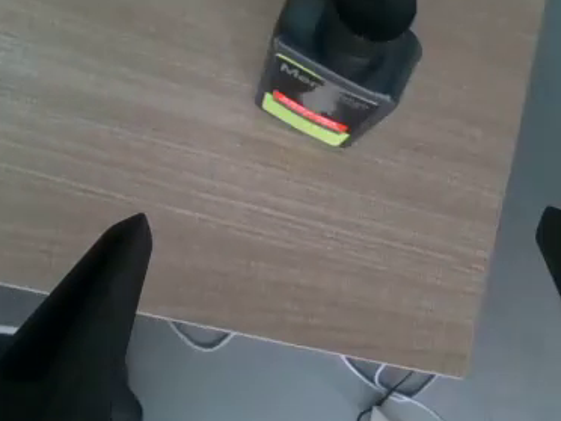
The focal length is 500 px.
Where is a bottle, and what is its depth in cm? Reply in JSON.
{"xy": [344, 46], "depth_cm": 19.6}
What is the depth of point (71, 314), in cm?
8.8
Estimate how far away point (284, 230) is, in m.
0.293
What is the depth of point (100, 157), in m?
0.270
